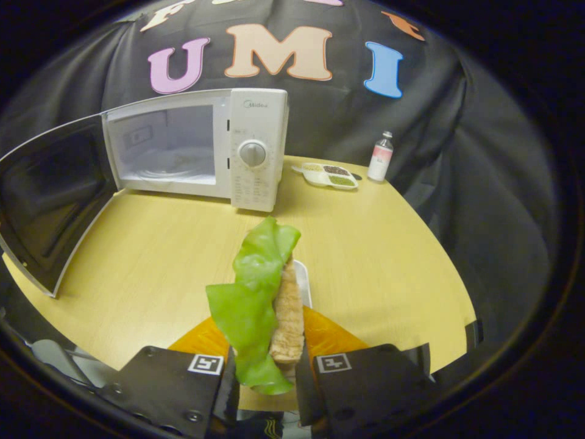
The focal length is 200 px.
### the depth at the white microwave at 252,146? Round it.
That's 29 centimeters.

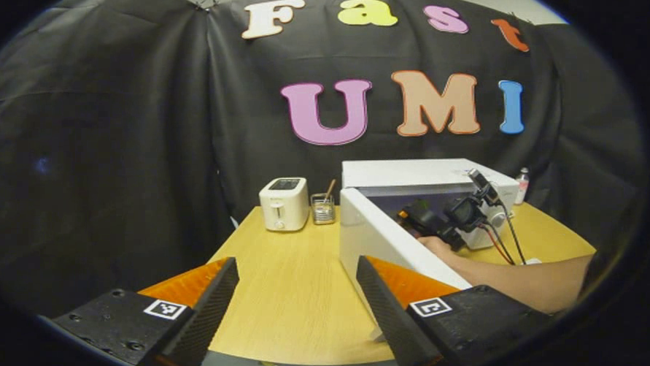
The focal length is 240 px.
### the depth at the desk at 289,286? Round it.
That's 49 centimeters.

